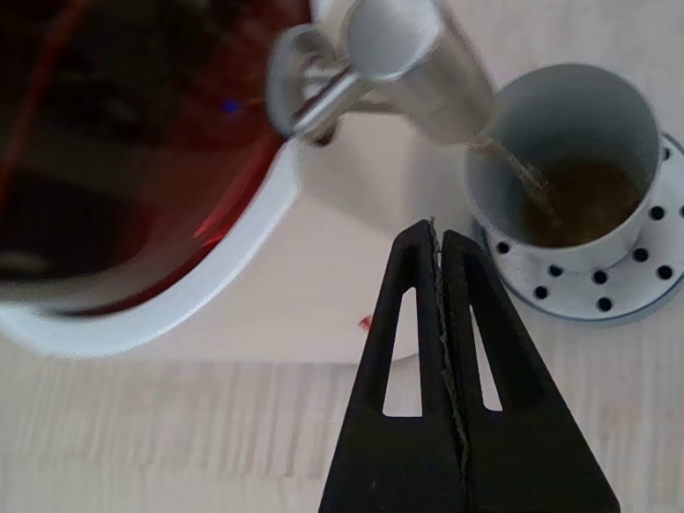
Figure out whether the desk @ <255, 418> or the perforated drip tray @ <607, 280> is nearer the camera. perforated drip tray
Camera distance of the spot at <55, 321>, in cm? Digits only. 20.5
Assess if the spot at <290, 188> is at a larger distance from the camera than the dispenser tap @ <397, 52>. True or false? True.
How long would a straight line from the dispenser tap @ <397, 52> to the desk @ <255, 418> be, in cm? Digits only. 37.1
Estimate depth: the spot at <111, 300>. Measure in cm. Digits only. 19.3
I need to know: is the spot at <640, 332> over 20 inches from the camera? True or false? False.
